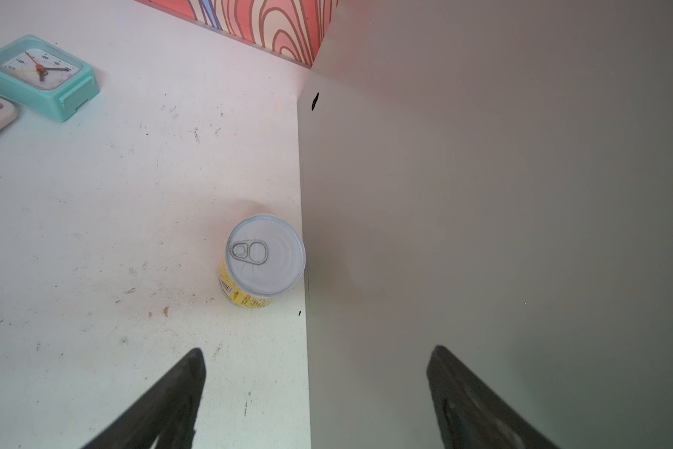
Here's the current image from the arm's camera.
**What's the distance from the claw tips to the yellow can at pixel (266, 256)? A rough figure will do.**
0.14 meters

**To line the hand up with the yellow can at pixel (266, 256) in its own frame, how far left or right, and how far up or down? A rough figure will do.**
left 0.04 meters, then down 0.04 meters

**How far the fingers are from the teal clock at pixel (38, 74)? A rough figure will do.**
0.36 meters

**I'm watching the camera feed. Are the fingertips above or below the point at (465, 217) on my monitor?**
below

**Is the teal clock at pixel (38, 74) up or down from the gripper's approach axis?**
up

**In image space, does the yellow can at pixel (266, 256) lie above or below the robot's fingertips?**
above

